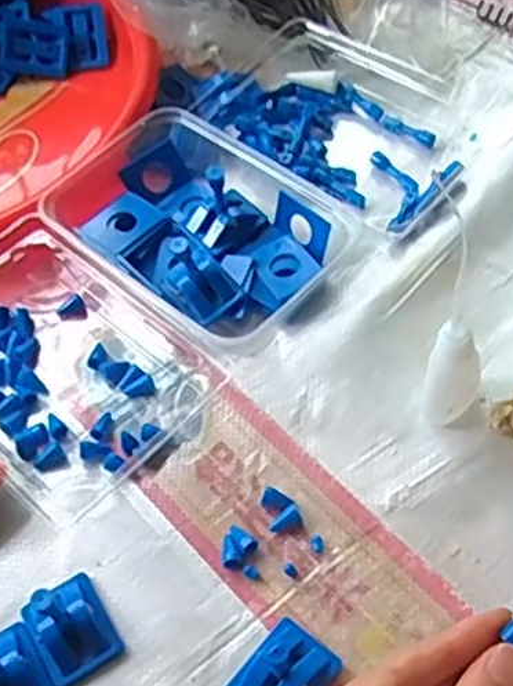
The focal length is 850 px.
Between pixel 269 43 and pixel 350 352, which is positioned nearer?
pixel 350 352

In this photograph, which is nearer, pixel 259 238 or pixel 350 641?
pixel 350 641

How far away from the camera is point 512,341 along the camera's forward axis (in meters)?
0.45

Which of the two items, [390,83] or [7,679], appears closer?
[7,679]

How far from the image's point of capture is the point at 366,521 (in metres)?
0.40

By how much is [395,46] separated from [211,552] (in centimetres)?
36.6

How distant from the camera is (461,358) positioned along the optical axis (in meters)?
0.39

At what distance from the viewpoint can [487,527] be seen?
397 millimetres

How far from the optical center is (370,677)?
0.960 feet

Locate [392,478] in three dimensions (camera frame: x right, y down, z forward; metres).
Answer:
(0.068, 0.067, 0.414)

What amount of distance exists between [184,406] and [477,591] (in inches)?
7.04

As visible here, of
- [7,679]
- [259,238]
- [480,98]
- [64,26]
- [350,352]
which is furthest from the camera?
[64,26]

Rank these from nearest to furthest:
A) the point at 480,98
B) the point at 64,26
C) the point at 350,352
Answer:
the point at 350,352 < the point at 480,98 < the point at 64,26

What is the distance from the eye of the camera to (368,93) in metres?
0.57

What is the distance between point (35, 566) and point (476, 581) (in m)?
0.21

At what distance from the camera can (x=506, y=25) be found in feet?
1.98

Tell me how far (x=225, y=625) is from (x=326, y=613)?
4.7cm

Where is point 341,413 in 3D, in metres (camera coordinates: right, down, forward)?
(0.045, 0.037, 0.439)

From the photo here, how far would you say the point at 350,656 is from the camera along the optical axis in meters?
0.37

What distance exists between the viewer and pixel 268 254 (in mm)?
496

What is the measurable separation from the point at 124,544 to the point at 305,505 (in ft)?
0.29

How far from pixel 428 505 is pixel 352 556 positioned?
0.149 ft

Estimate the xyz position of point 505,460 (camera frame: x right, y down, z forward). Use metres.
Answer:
(0.125, 0.059, 0.414)
